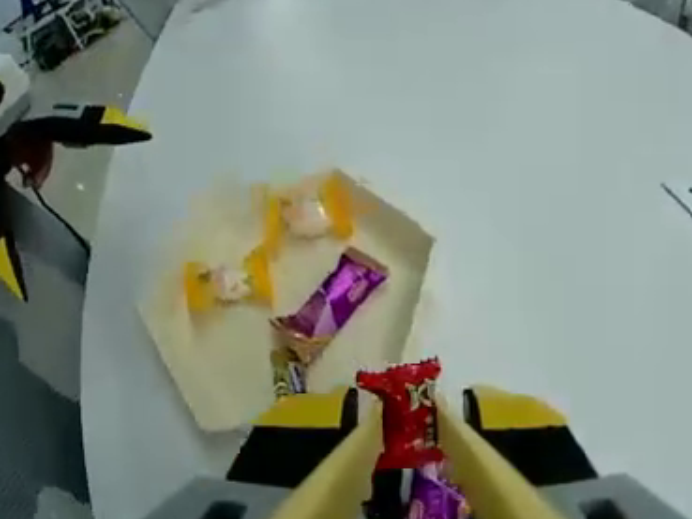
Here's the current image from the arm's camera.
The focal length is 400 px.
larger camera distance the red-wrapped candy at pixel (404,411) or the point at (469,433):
the red-wrapped candy at pixel (404,411)
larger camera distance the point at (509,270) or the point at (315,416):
the point at (509,270)
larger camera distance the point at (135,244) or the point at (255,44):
the point at (255,44)
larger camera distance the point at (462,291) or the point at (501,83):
the point at (501,83)
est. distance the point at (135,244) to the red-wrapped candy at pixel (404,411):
336 mm
